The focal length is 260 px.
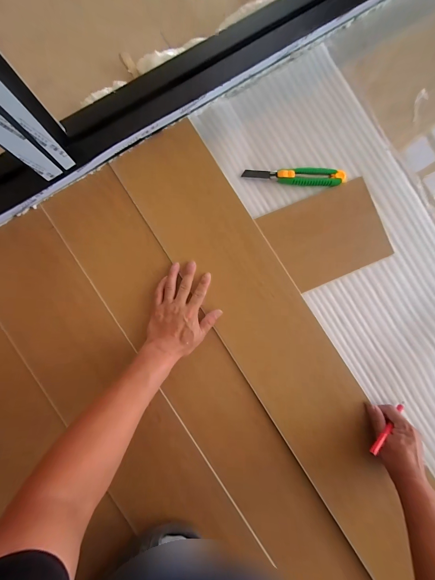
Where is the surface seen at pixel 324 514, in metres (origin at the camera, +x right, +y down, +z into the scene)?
(0.213, 0.447, 0.509)

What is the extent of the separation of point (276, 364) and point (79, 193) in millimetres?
518

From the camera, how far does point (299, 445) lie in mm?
512

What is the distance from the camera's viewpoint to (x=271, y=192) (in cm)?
53.2

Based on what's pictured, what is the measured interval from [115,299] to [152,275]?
84 millimetres

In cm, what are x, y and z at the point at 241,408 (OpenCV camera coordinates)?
(4.9, 23.6, 51.2)

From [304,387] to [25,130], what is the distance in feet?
2.04

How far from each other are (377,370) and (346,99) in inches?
22.66

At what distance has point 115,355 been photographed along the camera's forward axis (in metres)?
0.50

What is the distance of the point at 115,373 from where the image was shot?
0.49 meters

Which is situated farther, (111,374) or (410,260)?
(410,260)

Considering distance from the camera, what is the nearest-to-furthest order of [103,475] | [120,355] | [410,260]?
[103,475] → [120,355] → [410,260]

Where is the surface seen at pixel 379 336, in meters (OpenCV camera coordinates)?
(0.340, 0.097, 0.536)

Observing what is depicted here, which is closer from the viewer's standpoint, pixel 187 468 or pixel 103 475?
pixel 103 475

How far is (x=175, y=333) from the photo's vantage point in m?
0.46

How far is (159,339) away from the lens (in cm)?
46.7

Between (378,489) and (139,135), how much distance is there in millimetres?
804

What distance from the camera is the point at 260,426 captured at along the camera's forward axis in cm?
51.4

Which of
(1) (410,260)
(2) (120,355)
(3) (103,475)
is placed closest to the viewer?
(3) (103,475)

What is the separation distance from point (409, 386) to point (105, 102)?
82.9 cm

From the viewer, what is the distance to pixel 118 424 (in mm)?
358

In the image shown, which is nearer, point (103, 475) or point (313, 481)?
point (103, 475)

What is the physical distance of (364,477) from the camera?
487 mm
